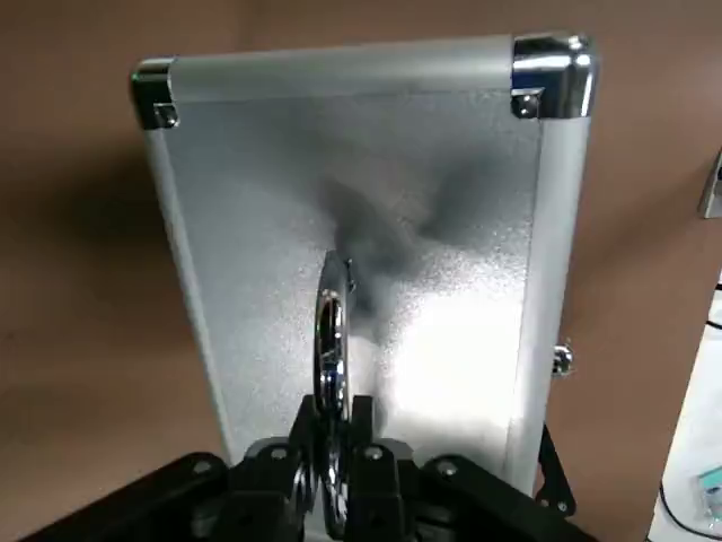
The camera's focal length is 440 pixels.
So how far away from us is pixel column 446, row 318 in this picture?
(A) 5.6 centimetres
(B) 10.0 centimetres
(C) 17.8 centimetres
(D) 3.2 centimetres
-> (C)
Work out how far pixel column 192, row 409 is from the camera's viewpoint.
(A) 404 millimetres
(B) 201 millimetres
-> (A)
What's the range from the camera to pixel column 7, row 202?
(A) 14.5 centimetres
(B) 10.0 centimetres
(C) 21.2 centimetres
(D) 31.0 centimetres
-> (D)
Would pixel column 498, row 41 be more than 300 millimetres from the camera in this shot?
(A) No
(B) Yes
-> (A)
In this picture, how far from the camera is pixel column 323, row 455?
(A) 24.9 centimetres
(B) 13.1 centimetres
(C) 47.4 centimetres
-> (B)
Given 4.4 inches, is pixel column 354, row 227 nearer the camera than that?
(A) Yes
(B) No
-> (B)
